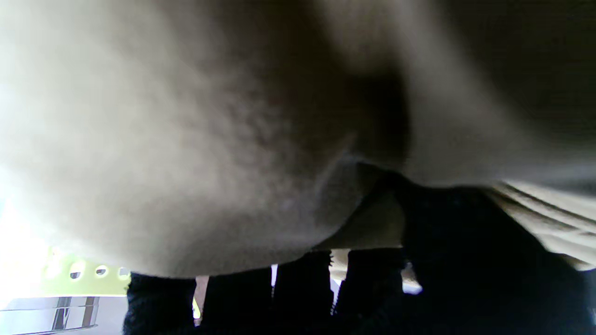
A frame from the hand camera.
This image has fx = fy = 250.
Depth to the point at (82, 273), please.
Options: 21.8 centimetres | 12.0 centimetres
21.8 centimetres
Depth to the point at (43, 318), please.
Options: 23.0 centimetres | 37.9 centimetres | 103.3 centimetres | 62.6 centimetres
37.9 centimetres
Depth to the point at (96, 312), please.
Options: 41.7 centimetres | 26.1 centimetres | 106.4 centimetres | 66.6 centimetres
41.7 centimetres
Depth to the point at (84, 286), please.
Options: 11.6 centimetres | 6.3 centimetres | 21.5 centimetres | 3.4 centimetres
21.5 centimetres
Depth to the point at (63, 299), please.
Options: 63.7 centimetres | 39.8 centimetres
39.8 centimetres
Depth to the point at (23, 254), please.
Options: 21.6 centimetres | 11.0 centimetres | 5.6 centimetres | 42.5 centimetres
21.6 centimetres
